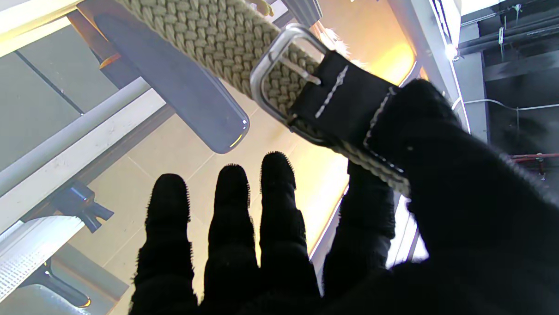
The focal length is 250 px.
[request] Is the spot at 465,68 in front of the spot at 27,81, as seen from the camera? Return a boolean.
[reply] False
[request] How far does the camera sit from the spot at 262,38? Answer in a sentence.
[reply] It's roughly 9.0 cm from the lens.
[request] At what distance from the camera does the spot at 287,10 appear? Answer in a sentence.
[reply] That's 49.0 cm.
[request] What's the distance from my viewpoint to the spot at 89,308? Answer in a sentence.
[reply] The spot at 89,308 sits about 27.7 cm away.
